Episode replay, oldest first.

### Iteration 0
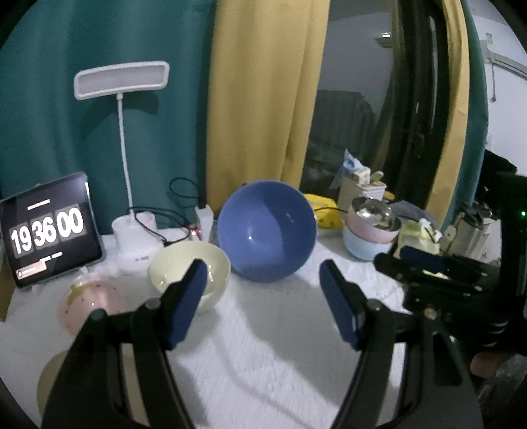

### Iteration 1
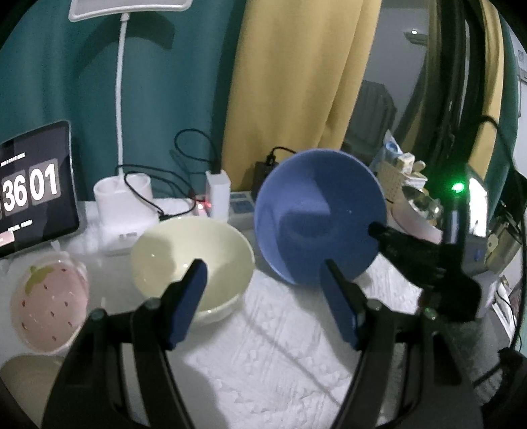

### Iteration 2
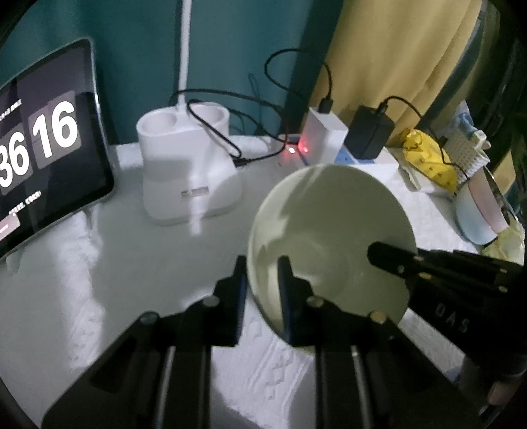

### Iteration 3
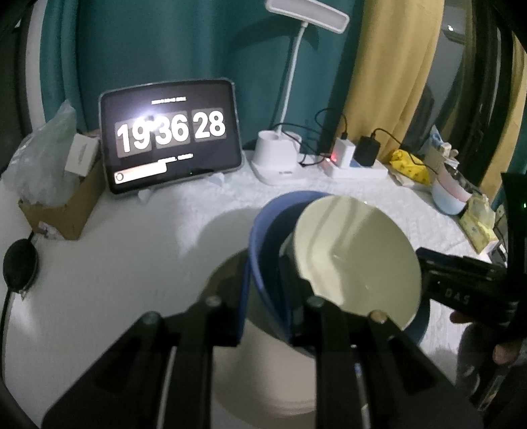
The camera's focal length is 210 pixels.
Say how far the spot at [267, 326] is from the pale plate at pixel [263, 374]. around 0.052 m
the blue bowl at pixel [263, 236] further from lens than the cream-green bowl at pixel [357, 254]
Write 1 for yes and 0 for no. 0
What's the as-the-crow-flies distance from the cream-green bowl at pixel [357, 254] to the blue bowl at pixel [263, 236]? around 0.093 m
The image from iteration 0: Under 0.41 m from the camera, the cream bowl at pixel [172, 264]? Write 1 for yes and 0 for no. 1
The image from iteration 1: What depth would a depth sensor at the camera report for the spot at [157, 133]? around 0.265 m
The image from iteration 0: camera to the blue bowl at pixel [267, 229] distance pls around 0.414 m
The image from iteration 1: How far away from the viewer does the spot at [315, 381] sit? around 0.148 m
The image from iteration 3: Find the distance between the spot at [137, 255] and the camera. around 0.222 m
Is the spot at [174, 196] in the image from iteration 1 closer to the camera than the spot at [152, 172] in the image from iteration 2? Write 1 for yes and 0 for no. 0
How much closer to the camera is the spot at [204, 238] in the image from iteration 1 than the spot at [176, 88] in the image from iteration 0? 0.084 m
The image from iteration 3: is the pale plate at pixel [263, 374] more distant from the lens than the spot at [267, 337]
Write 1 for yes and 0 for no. 0
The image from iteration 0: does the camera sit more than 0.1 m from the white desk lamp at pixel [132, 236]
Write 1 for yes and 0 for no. 1
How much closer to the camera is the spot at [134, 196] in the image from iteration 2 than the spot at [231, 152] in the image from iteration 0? 0.195 m
